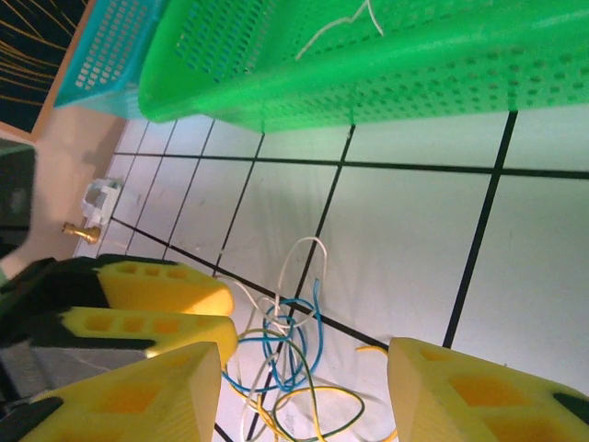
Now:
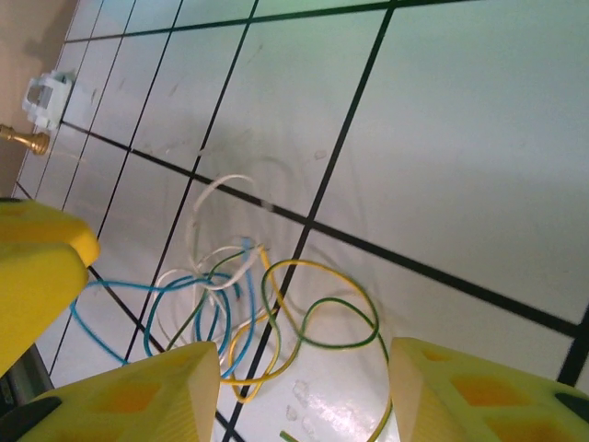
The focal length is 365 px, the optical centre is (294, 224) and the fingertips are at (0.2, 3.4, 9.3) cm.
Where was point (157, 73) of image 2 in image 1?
[189, 188]
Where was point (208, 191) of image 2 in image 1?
[228, 280]
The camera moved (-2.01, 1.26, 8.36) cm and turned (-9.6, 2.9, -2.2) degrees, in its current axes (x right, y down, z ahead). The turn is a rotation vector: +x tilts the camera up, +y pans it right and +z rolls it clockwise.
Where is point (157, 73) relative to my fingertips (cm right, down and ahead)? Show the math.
Match in image 1: (189, 188)
Lens distortion: small
With the camera's turn undone = (189, 188) rotated by (9.6, -2.9, 2.2) degrees = (168, 119)
Shift in y = 119 - 73 = 46 px
Pixels from centre = 119 - 224 = -105 px
Depth = (focal length × move down - pixels from centre × move ahead) / shift = (365 × 1.26 - (-105) × 8.36) / 46 = (459.9 - (-877.8)) / 46 = 1337.7 / 46 = 29.1 cm
Right of the camera ≈ -11.0 cm
Down from the camera ≈ -12.2 cm
From the fingertips = (right, down, depth) - fingertips = (-11.0, -12.2, 29.1) - (0.2, 3.4, 9.3) = (-11.2, -15.6, 19.8) cm
Would closing now pinch that exact spot? no
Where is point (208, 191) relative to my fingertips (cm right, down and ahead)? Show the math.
Match in image 1: (228, 280)
Lens distortion: small
With the camera's turn undone = (228, 280) rotated by (9.6, -2.9, 2.2) degrees = (209, 216)
Shift in y = 216 - 191 = 25 px
Pixels from centre = 216 - 224 = -8 px
Depth = (focal length × move down - pixels from centre × move ahead) / shift = (365 × 1.26 - (-8) × 8.36) / 25 = (459.9 - (-66.88)) / 25 = 526.78 / 25 = 21.1 cm
Right of the camera = (x - centre x) × depth / focal length = (208 - 294) × 21.1 / 365 = -5.0 cm
Down from the camera = (y - centre y) × depth / focal length = (191 - 224) × 21.1 / 365 = -1.9 cm
From the fingertips = (right, down, depth) - fingertips = (-5.0, -1.9, 21.1) - (0.2, 3.4, 9.3) = (-5.2, -5.3, 11.8) cm
Would closing now pinch that exact spot? no
